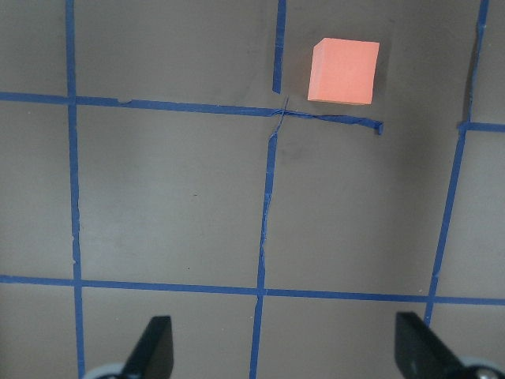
Q: How big is the gap between the gripper tips and the orange block? Roughly is fine.
A: Roughly 29 cm.
